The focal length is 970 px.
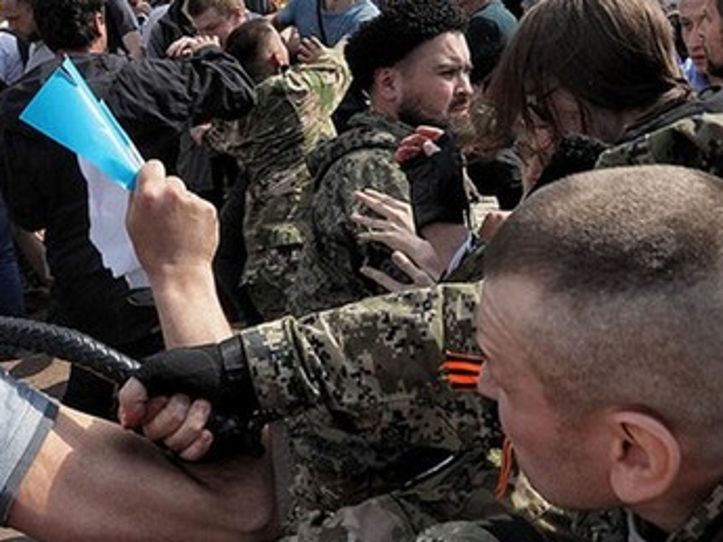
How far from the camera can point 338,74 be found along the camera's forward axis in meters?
4.11

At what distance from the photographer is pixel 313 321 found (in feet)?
5.35

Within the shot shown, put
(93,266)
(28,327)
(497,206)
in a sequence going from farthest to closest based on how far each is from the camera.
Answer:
1. (93,266)
2. (497,206)
3. (28,327)

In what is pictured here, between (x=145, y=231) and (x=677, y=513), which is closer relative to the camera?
(x=677, y=513)

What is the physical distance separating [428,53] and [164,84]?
3.91 ft

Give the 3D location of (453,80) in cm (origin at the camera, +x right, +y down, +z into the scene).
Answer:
(26, -54, 274)

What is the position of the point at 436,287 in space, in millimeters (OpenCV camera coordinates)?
(128, 28, 1675)

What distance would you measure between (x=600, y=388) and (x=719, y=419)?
13 cm

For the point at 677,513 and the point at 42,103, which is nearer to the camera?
the point at 677,513

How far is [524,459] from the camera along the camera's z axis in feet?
3.93

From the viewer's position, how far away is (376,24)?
276cm

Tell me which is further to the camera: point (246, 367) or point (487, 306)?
point (246, 367)

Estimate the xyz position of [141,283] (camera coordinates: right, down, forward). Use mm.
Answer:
(-497, 28, 2170)

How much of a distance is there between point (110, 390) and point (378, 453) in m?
1.57

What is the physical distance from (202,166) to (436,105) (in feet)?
8.20

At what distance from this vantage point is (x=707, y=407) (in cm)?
106

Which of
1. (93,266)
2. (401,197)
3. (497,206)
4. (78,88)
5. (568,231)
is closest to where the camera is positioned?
(568,231)

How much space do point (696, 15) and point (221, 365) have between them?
2.80 meters

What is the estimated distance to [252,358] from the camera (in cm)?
156

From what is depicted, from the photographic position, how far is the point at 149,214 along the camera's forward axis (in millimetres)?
1779

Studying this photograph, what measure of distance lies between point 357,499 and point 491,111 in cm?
92

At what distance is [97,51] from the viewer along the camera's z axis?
383 cm

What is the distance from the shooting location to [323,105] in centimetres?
405
